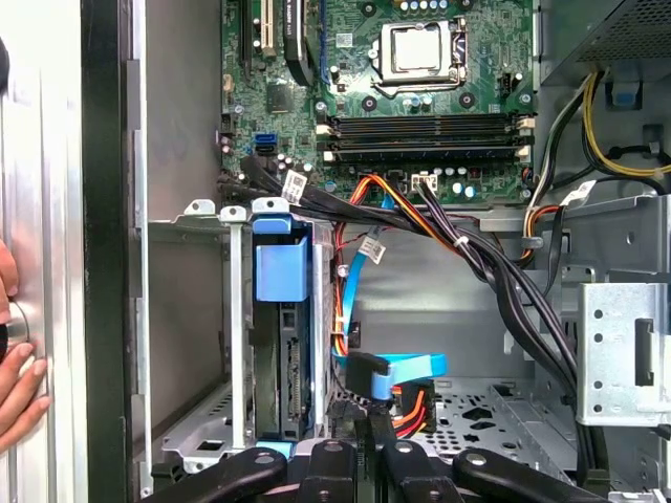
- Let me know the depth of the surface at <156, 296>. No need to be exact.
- 24 cm
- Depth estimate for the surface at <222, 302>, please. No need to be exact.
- 35 cm
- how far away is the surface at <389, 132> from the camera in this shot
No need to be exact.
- 32 cm
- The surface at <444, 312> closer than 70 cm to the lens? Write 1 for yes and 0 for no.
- 1
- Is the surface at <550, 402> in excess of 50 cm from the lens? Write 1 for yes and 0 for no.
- 0
